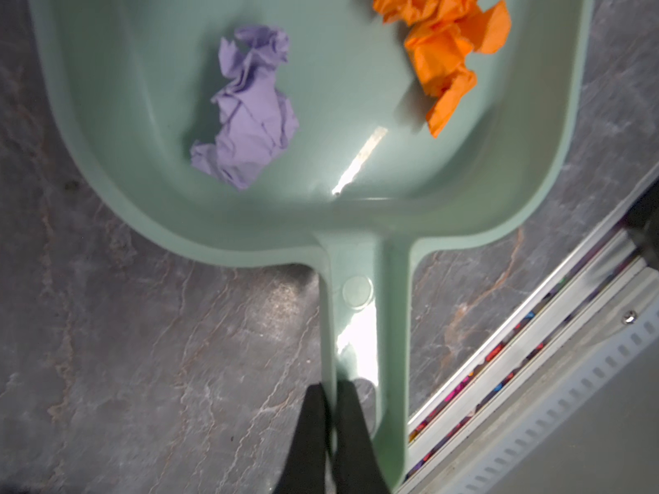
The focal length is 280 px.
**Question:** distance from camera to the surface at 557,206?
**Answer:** 0.141 metres.

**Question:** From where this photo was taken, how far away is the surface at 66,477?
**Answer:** 0.139 metres.

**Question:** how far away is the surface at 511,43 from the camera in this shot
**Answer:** 0.102 metres.

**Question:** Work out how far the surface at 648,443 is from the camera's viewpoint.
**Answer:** 0.279 metres.

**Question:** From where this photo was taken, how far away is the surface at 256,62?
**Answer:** 0.080 metres.

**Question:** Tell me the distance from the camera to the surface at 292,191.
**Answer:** 0.103 metres.

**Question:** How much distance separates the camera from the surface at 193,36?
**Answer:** 0.083 metres.

